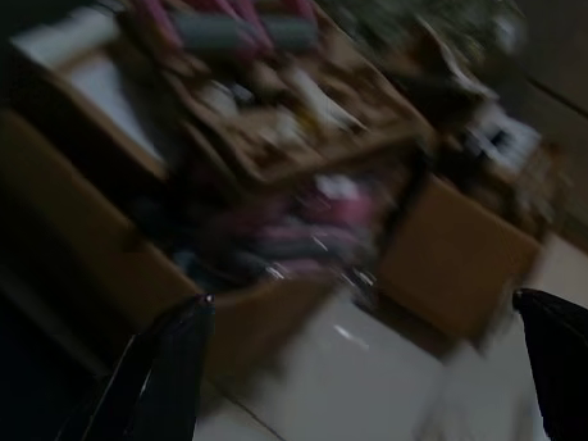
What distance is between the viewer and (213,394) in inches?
22.99

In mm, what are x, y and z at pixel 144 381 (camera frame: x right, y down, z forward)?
(-22, 24, 77)

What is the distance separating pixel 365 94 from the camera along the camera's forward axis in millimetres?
526

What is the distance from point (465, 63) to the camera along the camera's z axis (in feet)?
2.161

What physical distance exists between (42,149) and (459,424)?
548 millimetres

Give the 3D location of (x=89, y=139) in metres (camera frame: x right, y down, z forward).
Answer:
(-0.171, -0.068, 0.442)

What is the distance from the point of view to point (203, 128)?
421mm

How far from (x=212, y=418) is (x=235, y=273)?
0.696ft

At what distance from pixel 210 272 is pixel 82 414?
38.1cm

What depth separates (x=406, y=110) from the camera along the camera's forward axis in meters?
0.527

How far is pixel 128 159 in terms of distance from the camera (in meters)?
0.435

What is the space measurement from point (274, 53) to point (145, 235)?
197 mm

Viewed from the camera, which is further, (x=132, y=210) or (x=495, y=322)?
(x=495, y=322)

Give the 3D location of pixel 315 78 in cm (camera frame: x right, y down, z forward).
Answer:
(2.2, -13.7, 50.1)

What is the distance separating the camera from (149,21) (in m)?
0.405

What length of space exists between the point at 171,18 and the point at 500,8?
0.515 metres

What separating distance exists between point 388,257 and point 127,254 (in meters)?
0.361

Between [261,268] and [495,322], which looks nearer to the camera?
[261,268]

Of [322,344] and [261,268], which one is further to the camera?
[322,344]

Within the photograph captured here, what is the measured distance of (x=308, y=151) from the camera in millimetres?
441

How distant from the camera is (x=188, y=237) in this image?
0.451m
